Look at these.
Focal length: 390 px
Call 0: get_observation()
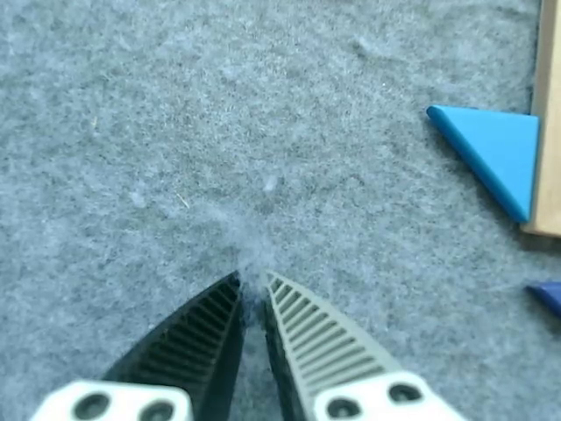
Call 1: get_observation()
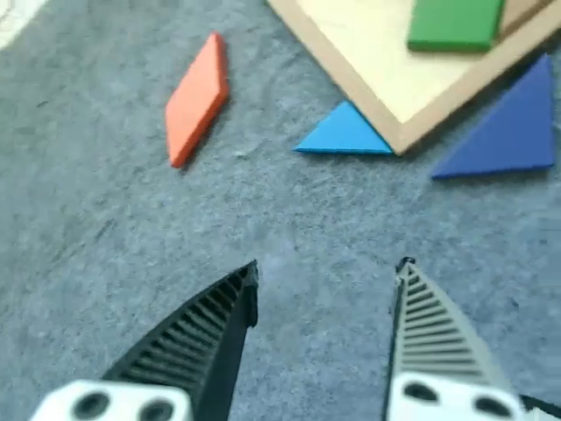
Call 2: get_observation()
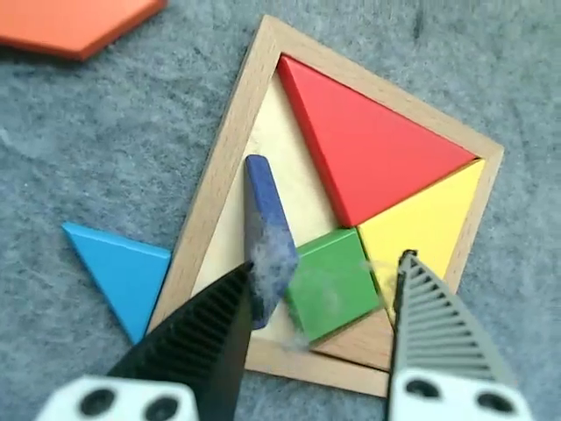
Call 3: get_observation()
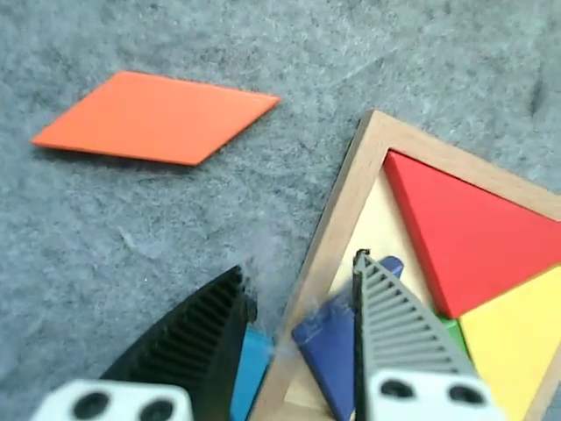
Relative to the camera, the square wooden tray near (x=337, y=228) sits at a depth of 5.4 inches.
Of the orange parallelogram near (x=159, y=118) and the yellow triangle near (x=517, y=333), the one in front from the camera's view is the orange parallelogram.
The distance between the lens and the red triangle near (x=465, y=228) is 5.7 inches.
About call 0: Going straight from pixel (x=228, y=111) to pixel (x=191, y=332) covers 2.9 inches.
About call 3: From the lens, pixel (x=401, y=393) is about 3.0 inches away.
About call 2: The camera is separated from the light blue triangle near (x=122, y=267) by 5.1 inches.
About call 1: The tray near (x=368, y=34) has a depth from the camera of 7.7 inches.
